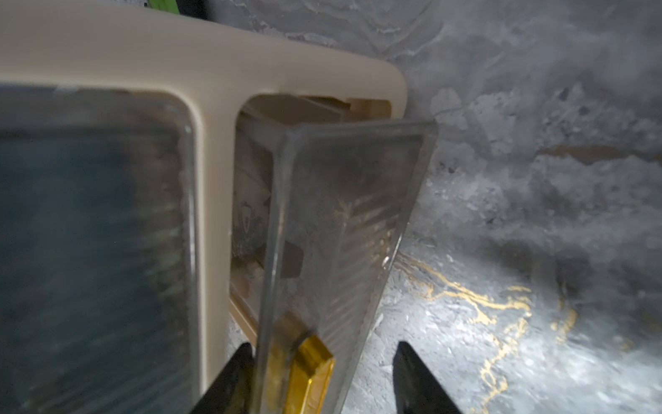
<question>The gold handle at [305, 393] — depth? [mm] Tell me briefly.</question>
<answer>93 mm, roughly.</answer>
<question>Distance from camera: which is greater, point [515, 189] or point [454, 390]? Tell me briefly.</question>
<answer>Farther: point [454, 390]</answer>
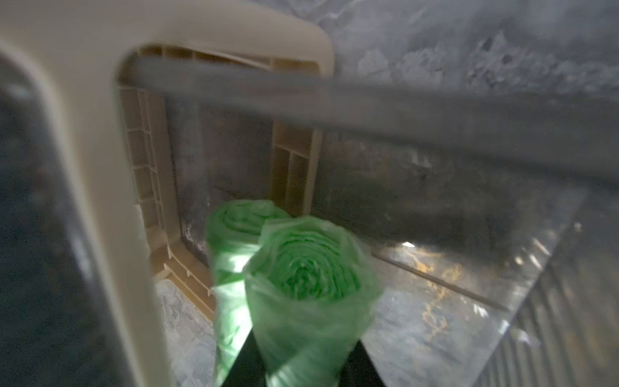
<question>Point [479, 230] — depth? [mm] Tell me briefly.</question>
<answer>88 mm, roughly.</answer>
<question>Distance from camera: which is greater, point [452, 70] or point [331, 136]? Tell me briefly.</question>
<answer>Farther: point [331, 136]</answer>
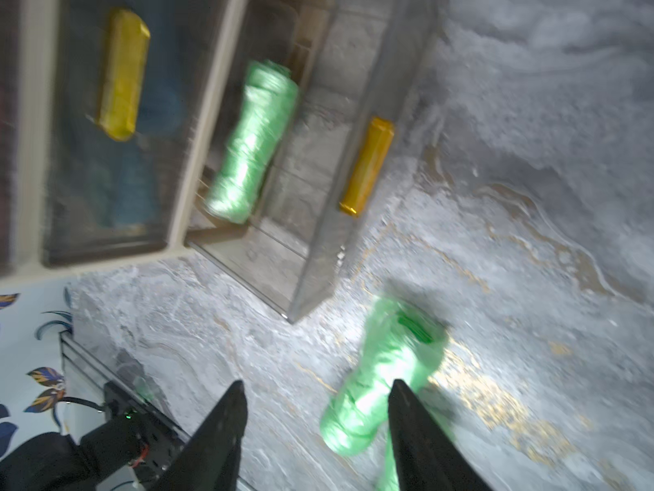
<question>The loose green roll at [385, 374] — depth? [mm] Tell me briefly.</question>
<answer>179 mm, roughly.</answer>
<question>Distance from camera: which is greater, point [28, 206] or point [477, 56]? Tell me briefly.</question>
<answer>Farther: point [477, 56]</answer>
